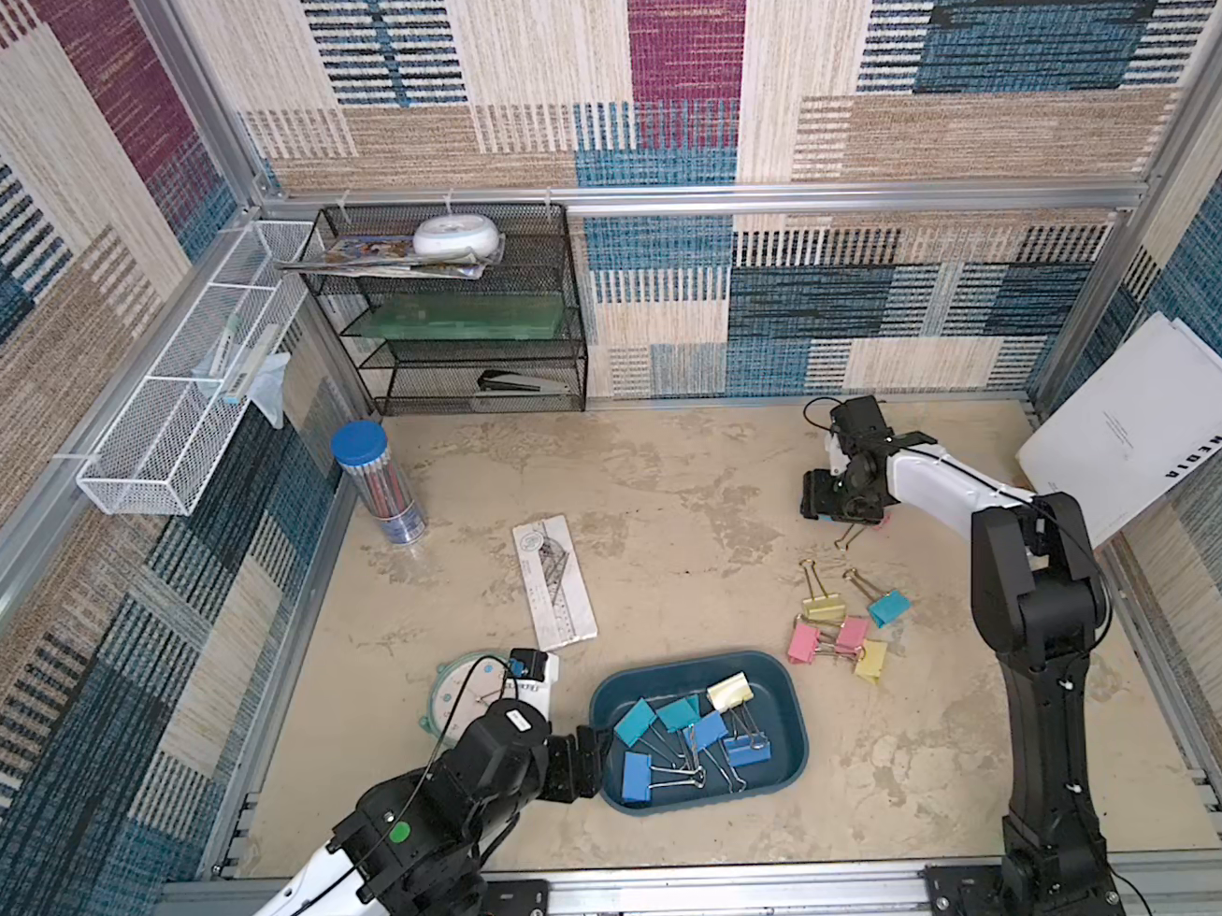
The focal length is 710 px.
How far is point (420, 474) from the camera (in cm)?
114.1
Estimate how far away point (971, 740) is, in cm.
86.7
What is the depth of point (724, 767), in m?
0.84
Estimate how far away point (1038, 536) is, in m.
0.64
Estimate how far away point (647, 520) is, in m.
1.08
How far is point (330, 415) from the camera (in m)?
1.17
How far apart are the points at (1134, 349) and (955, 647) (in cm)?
45.5
